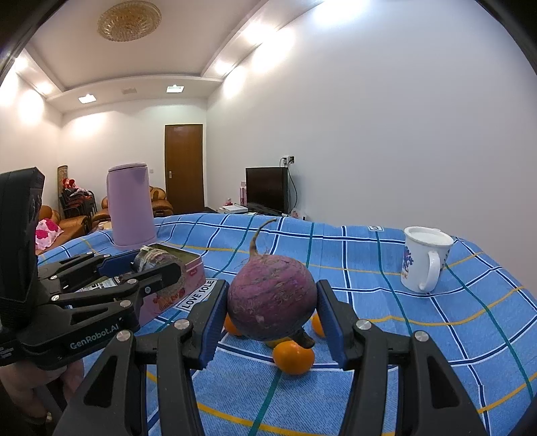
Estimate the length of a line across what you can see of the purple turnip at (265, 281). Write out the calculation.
Actual size ≈ 4.2 cm
Edge pixels: (233, 280), (314, 284)
Apparent size = √((314 - 233)² + (284 - 280)²) = 81 px
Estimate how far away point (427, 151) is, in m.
0.874
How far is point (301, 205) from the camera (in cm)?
190.9
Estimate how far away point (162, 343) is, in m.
0.059
